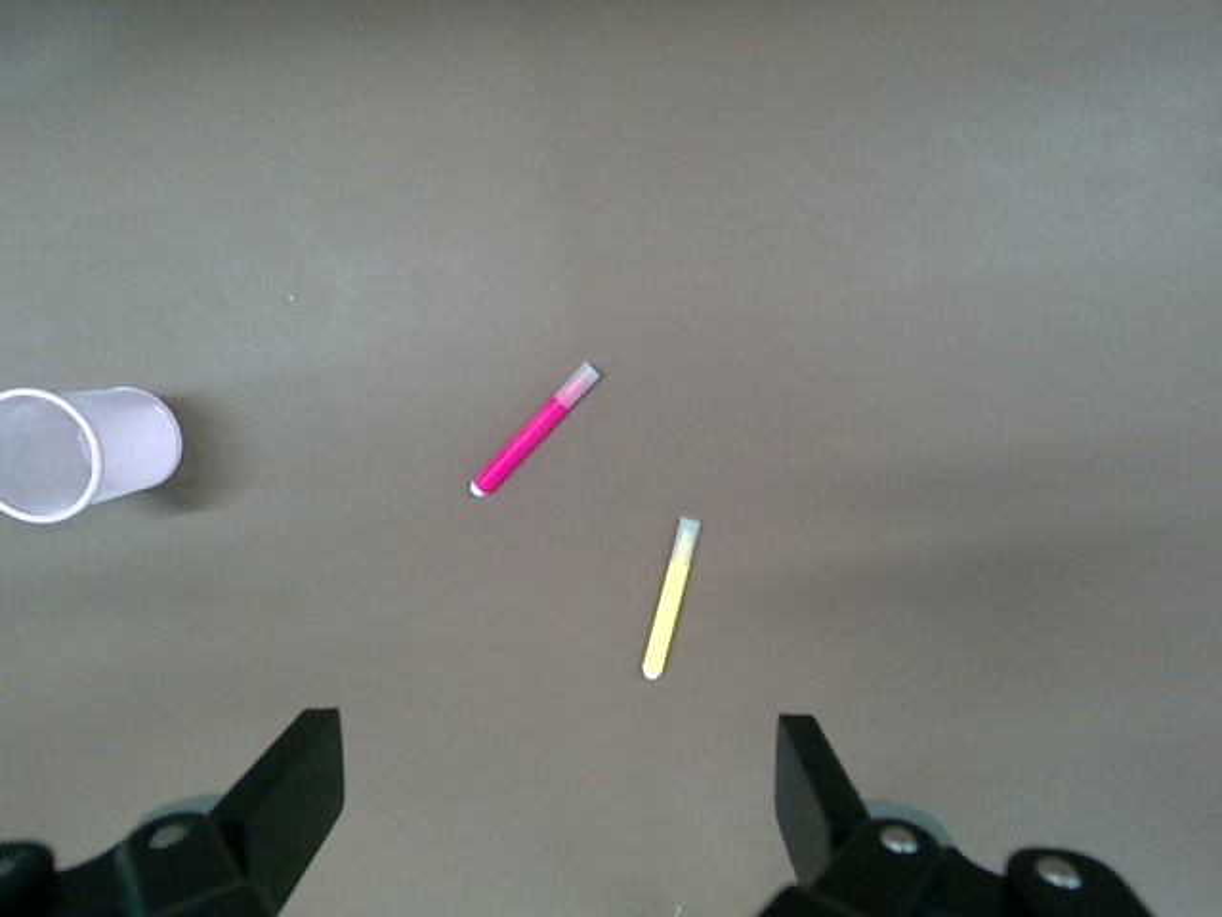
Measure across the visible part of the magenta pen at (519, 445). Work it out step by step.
Real size ≈ 13.2 cm
Edges: (475, 493), (592, 368)
Size in pixels = √((592 - 475)² + (493 - 368)²) = 171 px
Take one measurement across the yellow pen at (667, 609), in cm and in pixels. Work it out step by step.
Real size ≈ 13.4 cm
Edges: (650, 679), (690, 518)
Size in pixels = √((690 - 650)² + (679 - 518)²) = 166 px
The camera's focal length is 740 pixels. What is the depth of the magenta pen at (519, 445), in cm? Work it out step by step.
Distance = focal length · real size / size in pixels = 740 · 13.2 / 171 = 57.1 cm
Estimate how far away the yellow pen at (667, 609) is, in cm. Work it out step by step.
Distance = focal length · real size / size in pixels = 740 · 13.4 / 166 = 59.7 cm
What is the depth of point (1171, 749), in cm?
59.2
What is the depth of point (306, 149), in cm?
55.0
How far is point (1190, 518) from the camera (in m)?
0.57
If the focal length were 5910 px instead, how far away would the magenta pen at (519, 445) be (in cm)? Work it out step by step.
Distance = focal length · real size / size in pixels = 5910 · 13.2 / 171 = 456.2 cm
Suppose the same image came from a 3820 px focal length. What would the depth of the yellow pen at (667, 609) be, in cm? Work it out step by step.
Distance = focal length · real size / size in pixels = 3820 · 13.4 / 166 = 308.4 cm
